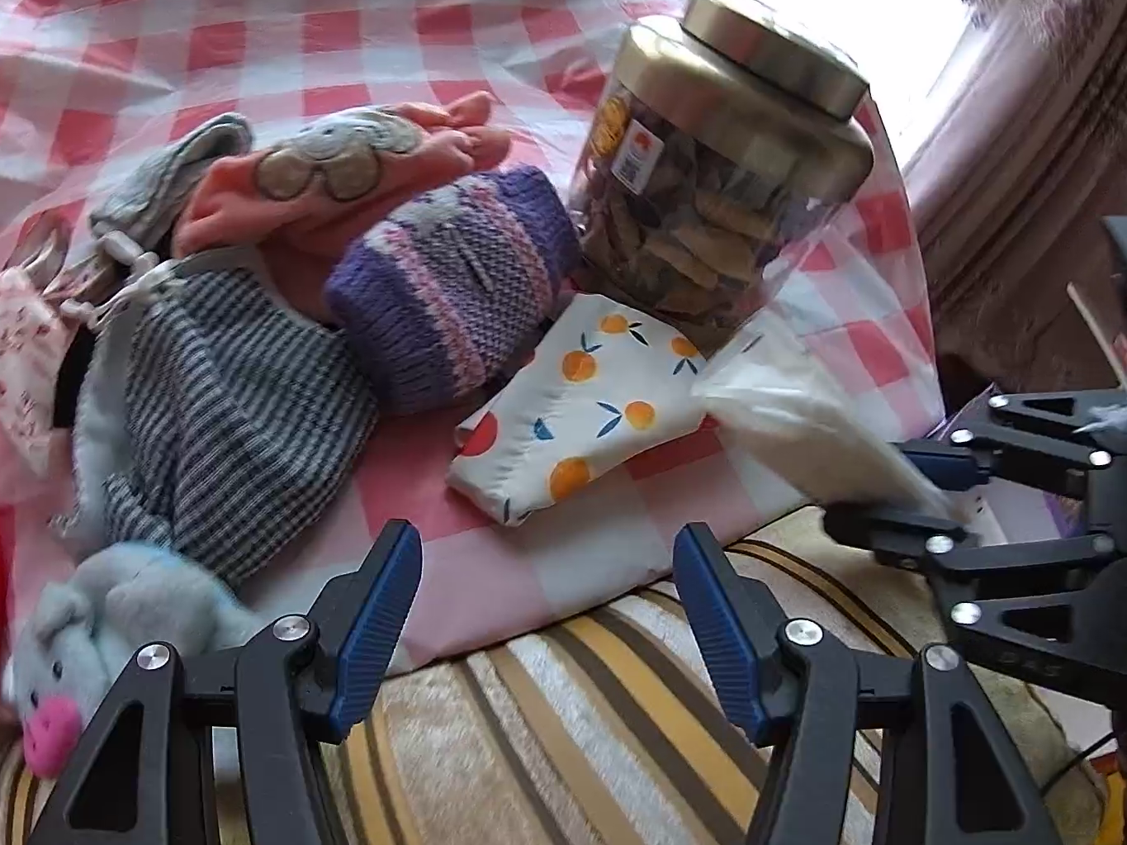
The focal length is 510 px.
Am I right that the purple knitted hat is wider than 15 cm?
no

Is the purple knitted hat or the grey cloth near (x=244, y=410) the nearer one? Answer in a sentence.
That's the grey cloth.

